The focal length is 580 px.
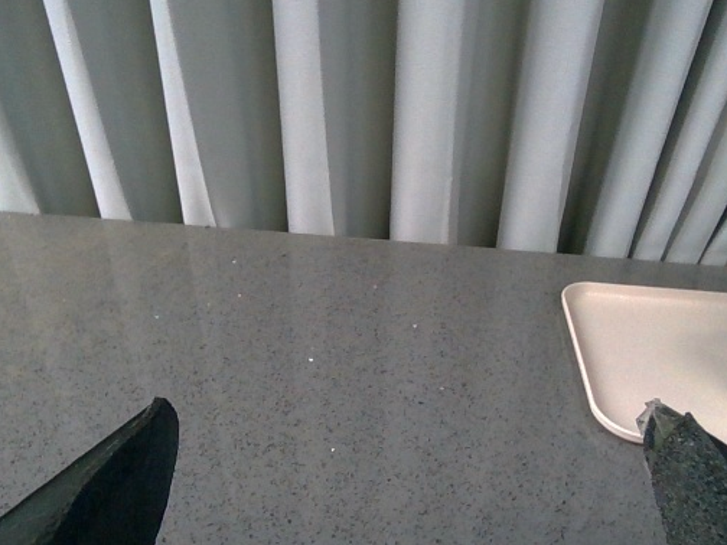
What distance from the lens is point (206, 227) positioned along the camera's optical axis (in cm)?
74.9

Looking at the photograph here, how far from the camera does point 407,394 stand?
46.4 centimetres

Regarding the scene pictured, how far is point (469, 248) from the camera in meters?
0.707

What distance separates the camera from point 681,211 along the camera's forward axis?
2.155 feet

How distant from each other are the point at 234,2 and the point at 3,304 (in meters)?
0.394

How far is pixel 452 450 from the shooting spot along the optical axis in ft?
1.347

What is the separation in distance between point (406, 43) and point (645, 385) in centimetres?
39.8

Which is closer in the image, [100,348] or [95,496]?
[95,496]

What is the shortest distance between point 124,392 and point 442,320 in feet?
0.964

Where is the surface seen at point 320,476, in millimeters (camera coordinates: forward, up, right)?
(386, -139, -29)

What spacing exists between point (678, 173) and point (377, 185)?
33.4 centimetres

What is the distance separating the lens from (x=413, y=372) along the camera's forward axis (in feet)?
1.606

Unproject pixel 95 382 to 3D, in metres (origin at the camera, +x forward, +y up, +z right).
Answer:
(0.468, -0.092, -0.222)

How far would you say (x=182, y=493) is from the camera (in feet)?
1.216

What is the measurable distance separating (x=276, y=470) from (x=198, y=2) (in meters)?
0.468

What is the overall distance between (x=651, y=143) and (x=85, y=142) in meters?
0.646

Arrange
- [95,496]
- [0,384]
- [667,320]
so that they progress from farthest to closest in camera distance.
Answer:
[667,320]
[0,384]
[95,496]

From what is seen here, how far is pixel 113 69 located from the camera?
2.150ft

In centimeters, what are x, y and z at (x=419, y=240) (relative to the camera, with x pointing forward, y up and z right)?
(72.1, 4.0, 6.9)

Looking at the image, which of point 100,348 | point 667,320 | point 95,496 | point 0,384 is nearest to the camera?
point 95,496

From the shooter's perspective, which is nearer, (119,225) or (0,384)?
(0,384)

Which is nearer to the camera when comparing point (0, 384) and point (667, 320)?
point (0, 384)

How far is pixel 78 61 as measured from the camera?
24.88 inches
